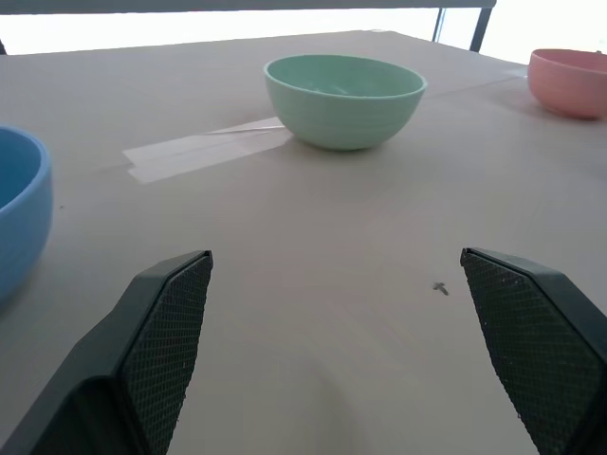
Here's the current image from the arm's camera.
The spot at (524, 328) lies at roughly 76 mm from the camera.
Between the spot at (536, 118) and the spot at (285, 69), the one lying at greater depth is the spot at (536, 118).
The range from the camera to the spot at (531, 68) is 482 mm.
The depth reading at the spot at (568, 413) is 63 mm.
